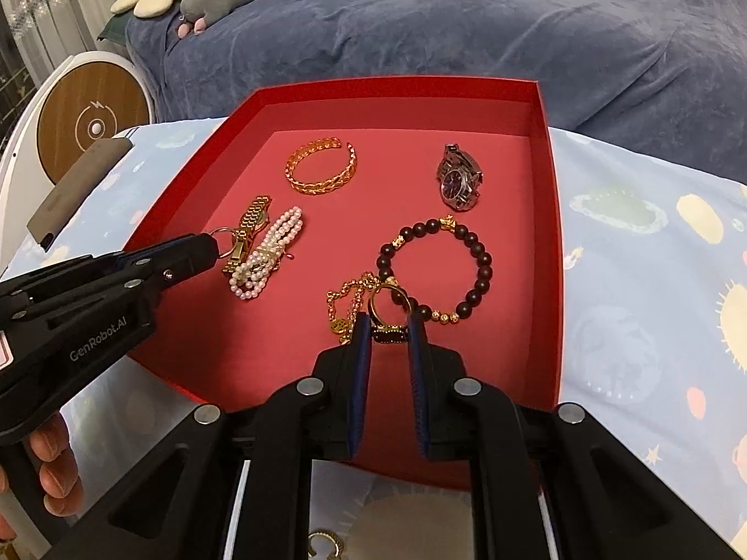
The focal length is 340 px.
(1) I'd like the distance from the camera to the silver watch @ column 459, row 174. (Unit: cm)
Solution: 20.2cm.
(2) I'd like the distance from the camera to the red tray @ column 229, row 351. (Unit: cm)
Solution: 16.9cm.
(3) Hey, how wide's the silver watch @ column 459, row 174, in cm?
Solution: 2.9cm.
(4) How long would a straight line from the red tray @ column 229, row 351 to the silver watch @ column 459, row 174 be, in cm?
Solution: 17.1cm.
